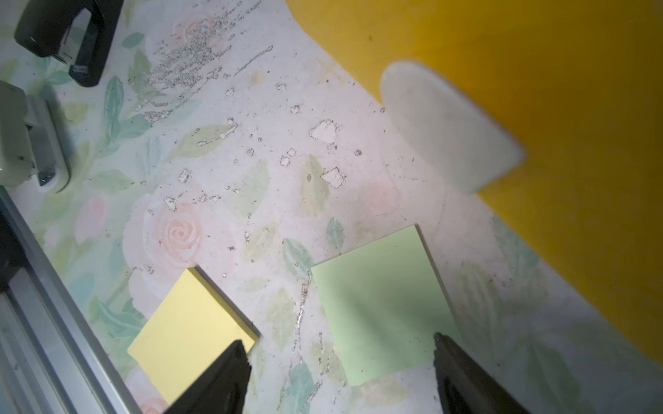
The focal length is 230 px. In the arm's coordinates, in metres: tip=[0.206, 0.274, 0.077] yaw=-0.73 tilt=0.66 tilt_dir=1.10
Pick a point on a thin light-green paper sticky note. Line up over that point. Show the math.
Thin light-green paper sticky note: at (384, 308)
Where the gripper would land: (362, 312)
Offset right in the picture ≈ 0.015 m
Offset up in the picture ≈ 0.003 m
Picture right, in the arm's axes = (cos(yaw), sin(yaw)) = (cos(-0.73), sin(-0.73)) = (0.745, -0.667)
Picture up, in the arm's axes = (-sin(yaw), cos(yaw)) = (0.667, 0.745)
Move = offset right × picture right + offset up × picture up = 0.015 × (0.745, -0.667) + 0.003 × (0.667, 0.745) = (0.013, -0.008) m
Goal = tip + move = (0.206, 0.274) + (0.013, -0.008) = (0.219, 0.266) m
Length of the move = √(0.013² + (-0.008)²) = 0.015 m
Lined up before moving (within 0.02 m)? 0.015 < 0.02, so yes
